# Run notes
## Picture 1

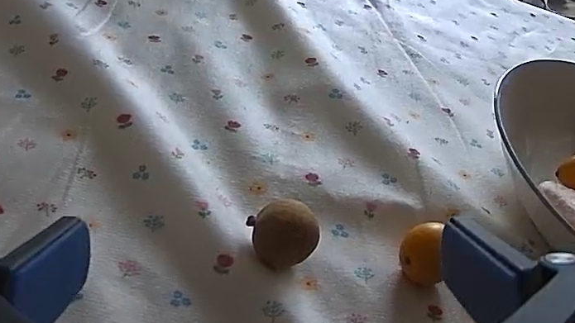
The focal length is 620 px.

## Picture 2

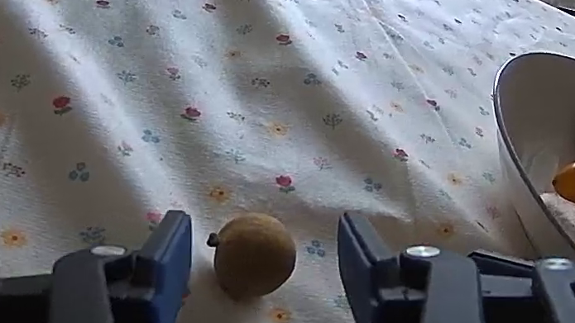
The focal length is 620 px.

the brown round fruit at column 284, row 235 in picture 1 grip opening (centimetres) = 2.6
